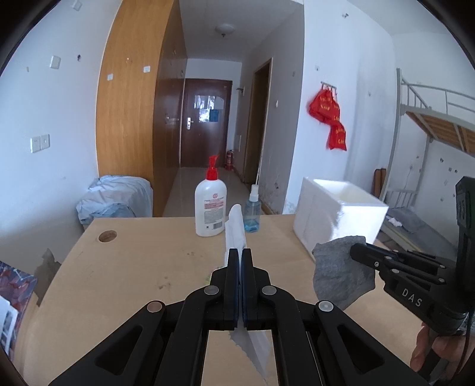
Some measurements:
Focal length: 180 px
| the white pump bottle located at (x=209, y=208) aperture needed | 77 millimetres |
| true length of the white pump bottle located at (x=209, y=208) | 196 millimetres |
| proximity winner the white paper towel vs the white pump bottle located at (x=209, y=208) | the white paper towel |
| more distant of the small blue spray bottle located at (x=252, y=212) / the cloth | the small blue spray bottle |
